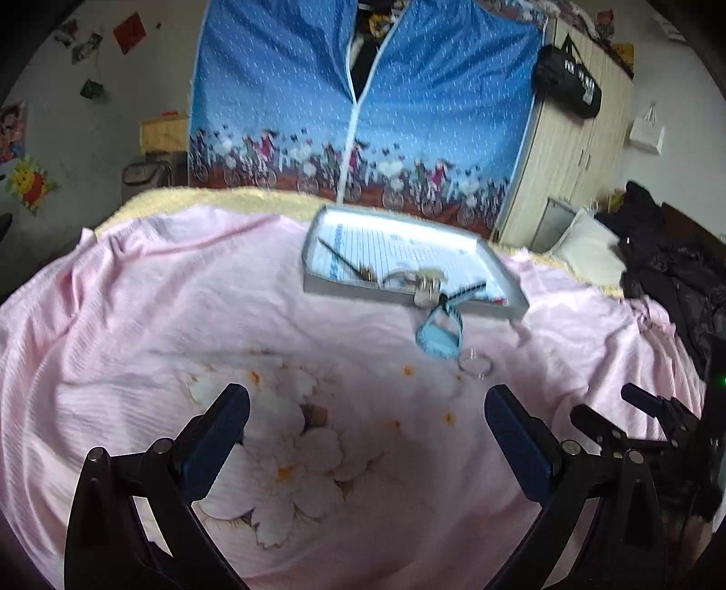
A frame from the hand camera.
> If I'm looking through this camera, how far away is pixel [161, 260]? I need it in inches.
11.2
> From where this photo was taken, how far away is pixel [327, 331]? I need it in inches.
11.9
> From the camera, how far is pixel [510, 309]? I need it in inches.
14.9
